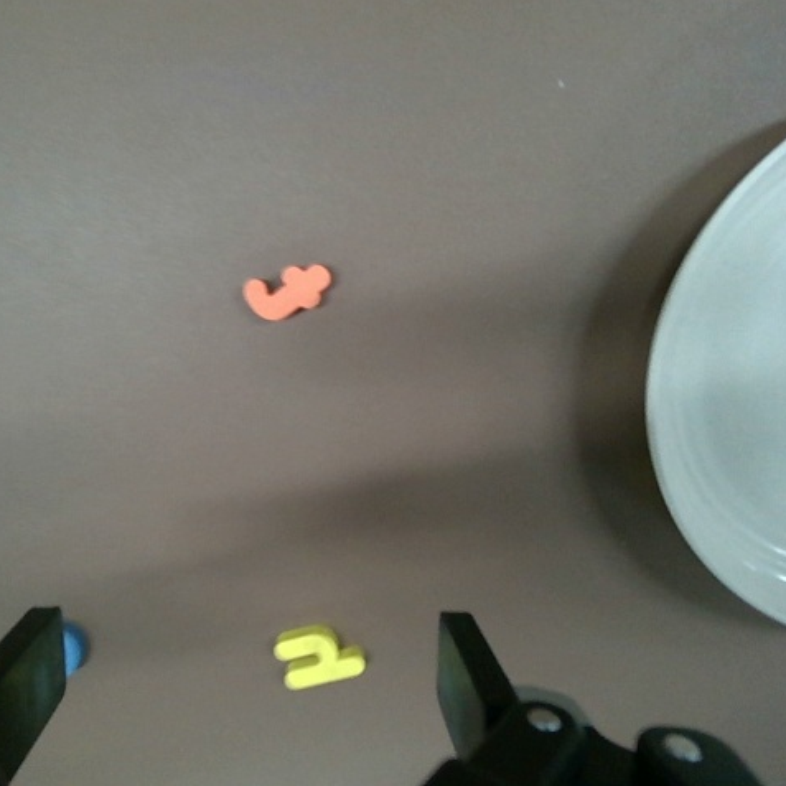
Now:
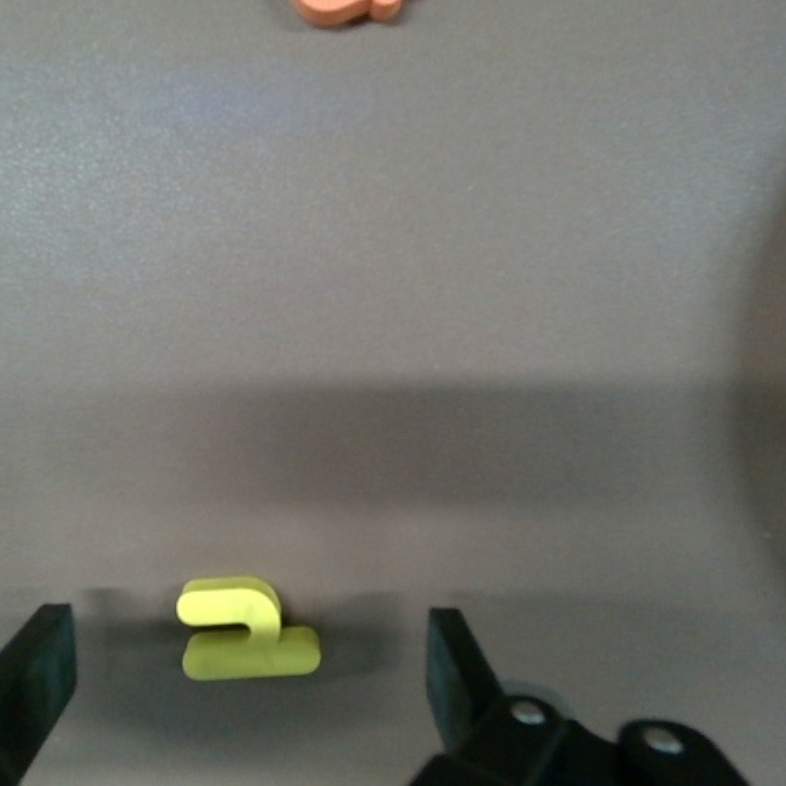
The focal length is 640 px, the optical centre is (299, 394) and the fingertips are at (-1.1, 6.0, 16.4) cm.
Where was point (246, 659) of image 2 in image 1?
[321, 673]
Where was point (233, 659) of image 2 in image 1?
[313, 674]
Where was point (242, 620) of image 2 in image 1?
[314, 651]
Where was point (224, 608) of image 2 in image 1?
[303, 647]
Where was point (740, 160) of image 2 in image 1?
[551, 331]
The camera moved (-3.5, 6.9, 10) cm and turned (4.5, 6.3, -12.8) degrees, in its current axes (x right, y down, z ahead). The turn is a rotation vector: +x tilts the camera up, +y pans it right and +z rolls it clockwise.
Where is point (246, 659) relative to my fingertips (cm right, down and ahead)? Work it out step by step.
Match in image 1: (321, 673)
Lens distortion: small
Corrected for the turn = (321, 673) rotated by (-4.5, -6.3, 12.8) degrees = (179, 727)
Parallax in y = 727 − 659 = 68 px
Pixels from centre = 727 − 394 = 333 px
Depth = (focal length × move down − pixels from centre × move ahead) ÷ parallax = (640 × 6.9 − 333 × 10) ÷ 68 = (4416 − 3330) ÷ 68 = 1086 ÷ 68 = 16.0 cm
Right of the camera = (x − centre x) × depth ÷ focal length = (246 − 299) × 16.0 ÷ 640 = -1.3 cm
Down from the camera = (y − centre y) × depth ÷ focal length = (659 − 394) × 16.0 ÷ 640 = 6.6 cm
From the fingertips = (right, down, depth) − fingertips = (-1.3, 6.6, 16.0) − (-1.1, 6.0, 16.4) = (-0.2, 0.6, -0.4) cm
Between the fingers? yes
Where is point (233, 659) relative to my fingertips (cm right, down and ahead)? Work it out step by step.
Match in image 1: (313, 674)
Lens distortion: small
Corrected for the turn = (313, 674) rotated by (-4.5, -6.3, 12.8) degrees = (171, 727)
Parallax in y = 727 − 659 = 68 px
Pixels from centre = 727 − 394 = 333 px
Depth = (focal length × move down − pixels from centre × move ahead) ÷ parallax = (640 × 6.9 − 333 × 10) ÷ 68 = (4416 − 3330) ÷ 68 = 1086 ÷ 68 = 16.0 cm
Right of the camera = (x − centre x) × depth ÷ focal length = (233 − 299) × 16.0 ÷ 640 = -1.6 cm
Down from the camera = (y − centre y) × depth ÷ focal length = (659 − 394) × 16.0 ÷ 640 = 6.6 cm
From the fingertips = (right, down, depth) − fingertips = (-1.6, 6.6, 16.0) − (-1.1, 6.0, 16.4) = (-0.5, 0.6, -0.4) cm
Between the fingers? yes
